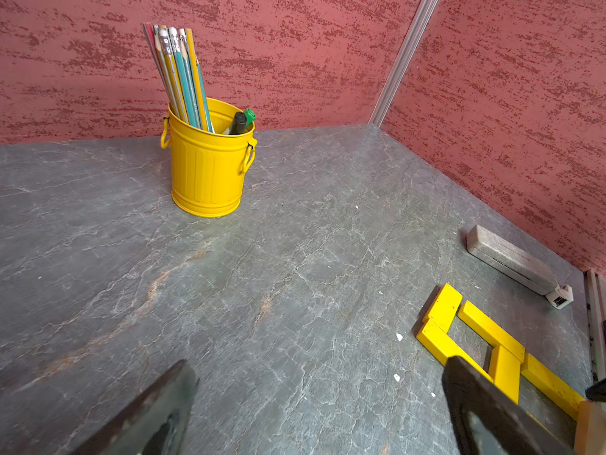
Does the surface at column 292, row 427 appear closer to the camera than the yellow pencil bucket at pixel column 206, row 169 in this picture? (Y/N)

Y

